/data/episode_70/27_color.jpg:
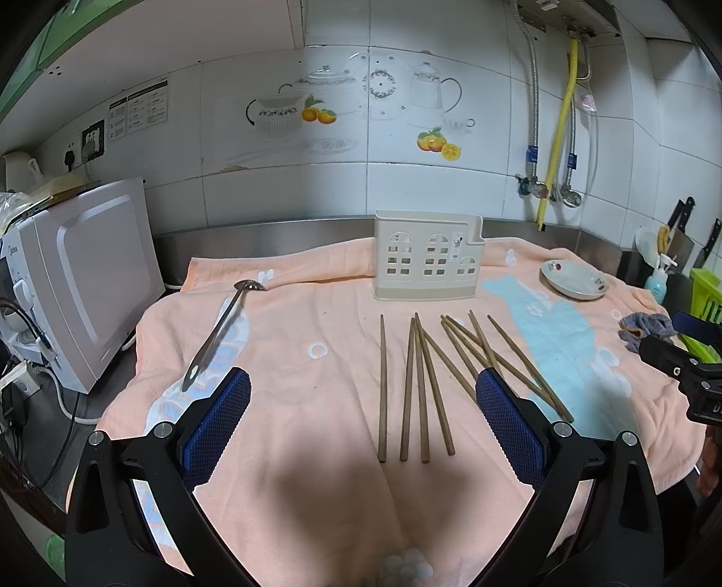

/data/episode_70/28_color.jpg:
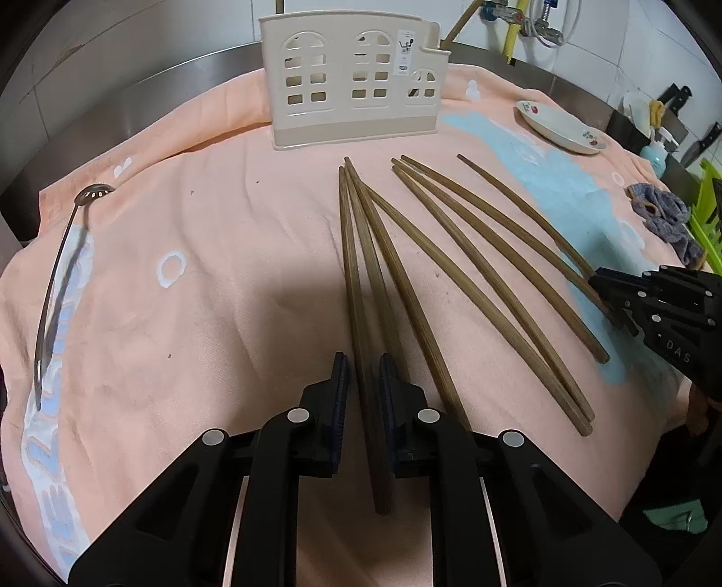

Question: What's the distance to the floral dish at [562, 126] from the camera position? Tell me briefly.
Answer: 14 inches or so.

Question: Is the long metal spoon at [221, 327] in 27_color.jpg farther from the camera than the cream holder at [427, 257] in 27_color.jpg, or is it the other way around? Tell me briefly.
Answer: The cream holder.

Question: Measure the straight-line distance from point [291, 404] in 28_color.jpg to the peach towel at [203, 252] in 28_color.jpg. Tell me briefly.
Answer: Somewhere around 5 inches.

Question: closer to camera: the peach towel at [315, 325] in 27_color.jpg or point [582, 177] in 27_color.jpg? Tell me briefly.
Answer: The peach towel at [315, 325] in 27_color.jpg is in front.

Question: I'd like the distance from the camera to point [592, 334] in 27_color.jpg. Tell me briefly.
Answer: It's 14 inches away.

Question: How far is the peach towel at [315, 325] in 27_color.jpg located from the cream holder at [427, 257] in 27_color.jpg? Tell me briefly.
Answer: Somewhere around 8 inches.

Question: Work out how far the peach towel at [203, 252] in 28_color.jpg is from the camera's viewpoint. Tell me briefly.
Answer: 6 inches or so.

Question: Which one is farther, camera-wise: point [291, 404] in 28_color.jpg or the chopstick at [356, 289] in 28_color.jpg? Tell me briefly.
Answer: It's the chopstick at [356, 289] in 28_color.jpg.

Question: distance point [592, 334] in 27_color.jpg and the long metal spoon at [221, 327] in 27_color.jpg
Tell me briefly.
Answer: Best guess: 25 inches.

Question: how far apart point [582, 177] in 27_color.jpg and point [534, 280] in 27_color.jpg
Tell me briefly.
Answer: They're about 15 inches apart.

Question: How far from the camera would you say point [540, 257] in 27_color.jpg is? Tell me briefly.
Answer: It's roughly 23 inches from the lens.

